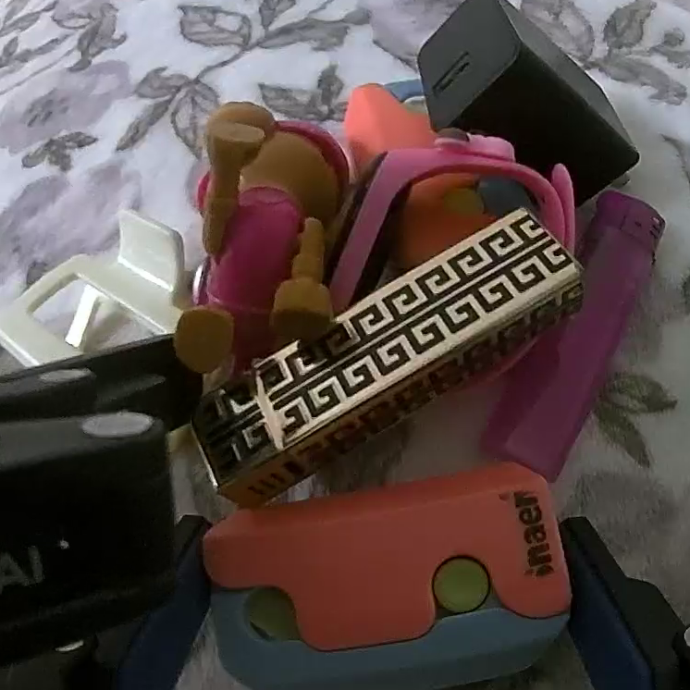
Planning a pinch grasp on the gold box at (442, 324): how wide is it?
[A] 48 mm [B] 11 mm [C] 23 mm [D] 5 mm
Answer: [C] 23 mm
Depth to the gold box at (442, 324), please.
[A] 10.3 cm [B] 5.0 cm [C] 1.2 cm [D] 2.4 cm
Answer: [A] 10.3 cm
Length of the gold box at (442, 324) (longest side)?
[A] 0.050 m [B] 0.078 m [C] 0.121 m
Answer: [B] 0.078 m
